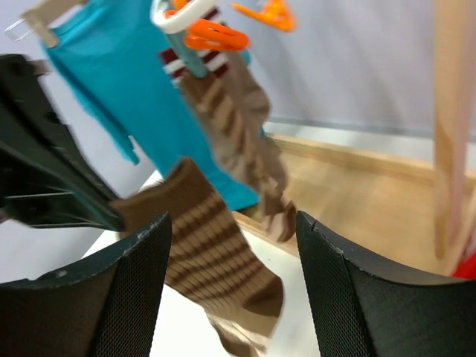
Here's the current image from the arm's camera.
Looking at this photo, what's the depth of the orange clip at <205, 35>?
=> I'd say 24.3 cm.
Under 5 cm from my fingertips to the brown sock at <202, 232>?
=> Yes
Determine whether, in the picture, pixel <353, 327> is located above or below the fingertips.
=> In the picture, pixel <353, 327> is below the fingertips.
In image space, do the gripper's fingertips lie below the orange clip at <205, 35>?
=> Yes.
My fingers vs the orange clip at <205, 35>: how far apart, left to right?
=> Roughly 2.3 cm to the left.
